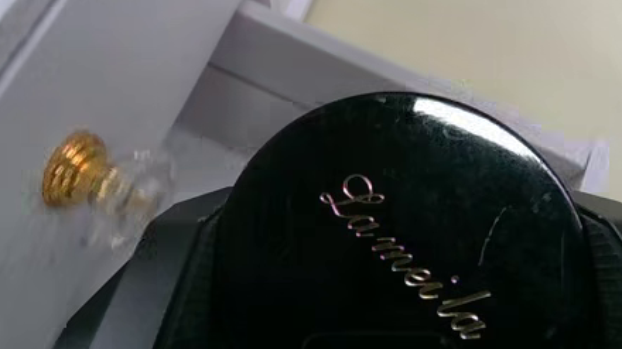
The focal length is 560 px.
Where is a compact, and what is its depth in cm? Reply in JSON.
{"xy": [405, 280], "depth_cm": 7.0}
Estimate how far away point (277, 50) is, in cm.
14.2
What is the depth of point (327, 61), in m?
0.138
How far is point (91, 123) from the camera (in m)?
0.093
